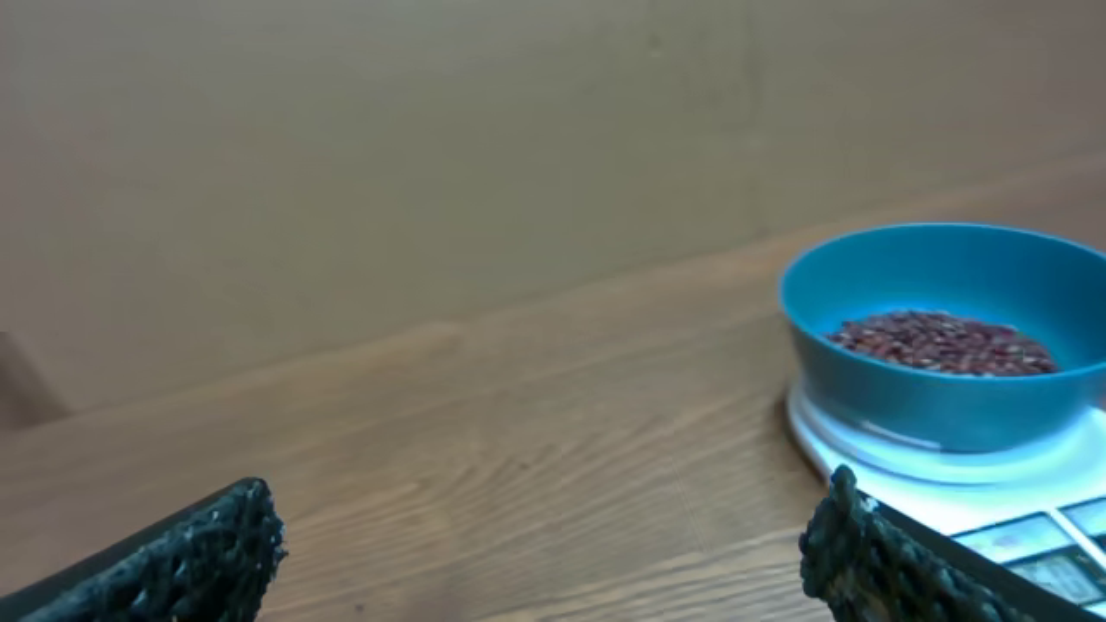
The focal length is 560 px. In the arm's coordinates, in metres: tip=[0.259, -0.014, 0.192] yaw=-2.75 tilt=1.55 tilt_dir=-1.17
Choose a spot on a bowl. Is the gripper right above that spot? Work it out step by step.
Bowl: at (940, 391)
Where the gripper would land: below the picture
Gap right in the picture ≈ 0.156 m
Gap up in the picture ≈ 0.136 m
Picture right, in the arm's axes = (cos(yaw), sin(yaw)) = (cos(-2.75), sin(-2.75)) = (-0.924, -0.382)
Picture up, in the arm's axes = (-sin(yaw), cos(yaw)) = (0.382, -0.924)
Move = gap right · picture right + gap up · picture up = 0.156 · (-0.924, -0.382) + 0.136 · (0.382, -0.924) = (-0.092, -0.185) m
New position = tip + move = (0.259, -0.014) + (-0.092, -0.185) = (0.167, -0.199) m
Distance to move = √((-0.092)² + (-0.185)²) = 0.207 m
Lined up (within 0.02 m)? 0.207 ≥ 0.02, so no
